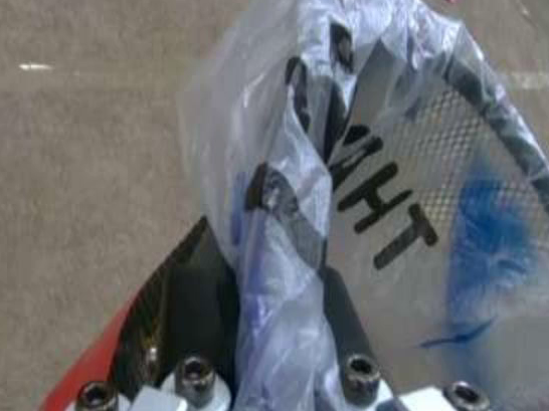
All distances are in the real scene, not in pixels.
The distance separating pixel (43, 172) and pixel (65, 179) is roughly 2.3cm.
Pixel (43, 172) lies at roughly 49.2cm from the camera.
Pixel (65, 179) lies at roughly 50.1cm from the camera.
In this image, the depth of pixel (544, 60) is roughly 135.4cm.
In this image, the depth of pixel (35, 168) is roughly 48.8cm.
Of the pair pixel (1, 185) and pixel (499, 55), the one farther out is pixel (499, 55).
The z-distance from the camera to pixel (158, 52) is 66.6cm.
In the real scene, pixel (499, 55) and pixel (158, 52) are separated by 87.8cm, point to point.
